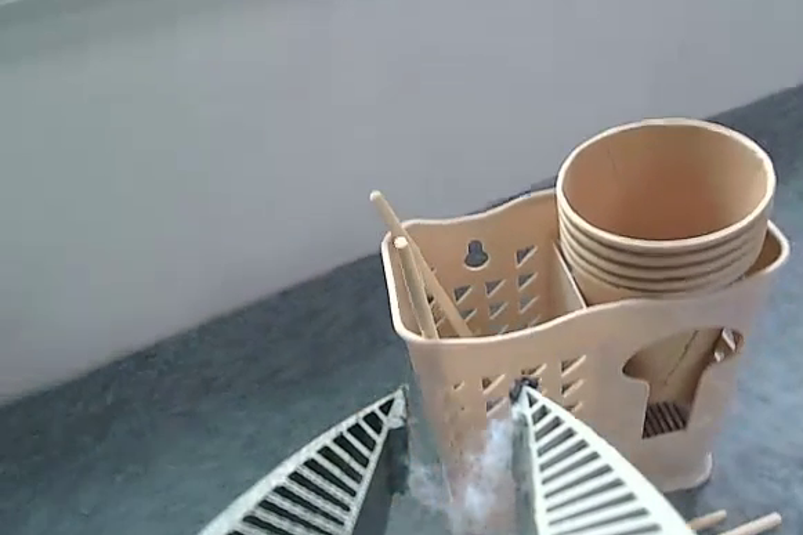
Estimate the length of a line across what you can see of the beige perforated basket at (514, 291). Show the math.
Actual size ≈ 12.9 cm
Opposite edges: (407, 345), (747, 337)
Apparent size = √((747 − 407)² + (345 − 337)²) = 340 px
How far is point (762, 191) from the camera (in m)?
0.22
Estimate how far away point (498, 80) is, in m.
0.46
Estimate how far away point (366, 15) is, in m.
0.39
